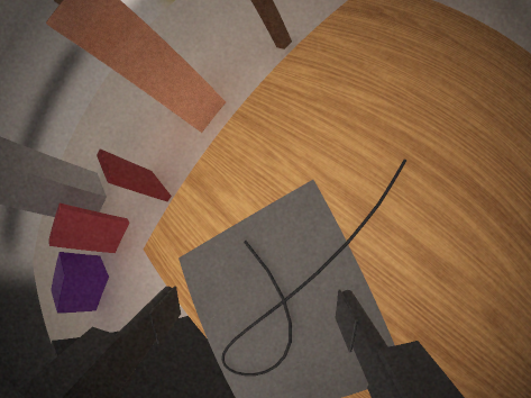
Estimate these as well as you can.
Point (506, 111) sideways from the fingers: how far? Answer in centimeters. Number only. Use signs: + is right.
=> 37.1
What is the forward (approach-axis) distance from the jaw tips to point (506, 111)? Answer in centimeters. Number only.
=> 10.0
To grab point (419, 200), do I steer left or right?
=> right
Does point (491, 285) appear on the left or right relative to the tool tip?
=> right
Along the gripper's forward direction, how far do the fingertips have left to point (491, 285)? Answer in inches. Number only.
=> 2.1
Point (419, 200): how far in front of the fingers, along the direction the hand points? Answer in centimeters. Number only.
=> 12.3
